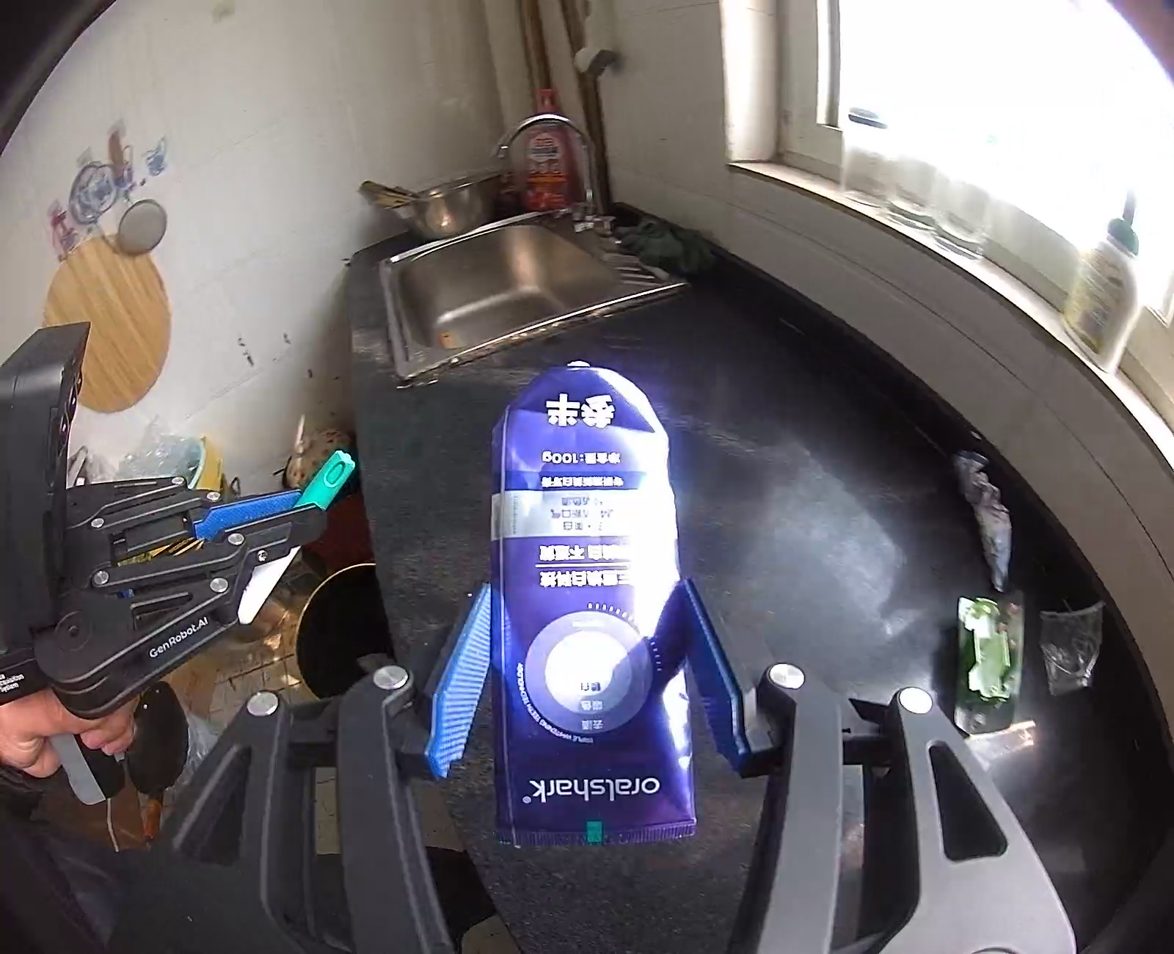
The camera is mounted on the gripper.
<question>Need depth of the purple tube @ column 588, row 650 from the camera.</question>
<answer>approximately 10.8 cm</answer>
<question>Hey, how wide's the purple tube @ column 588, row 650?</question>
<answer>approximately 4.7 cm</answer>
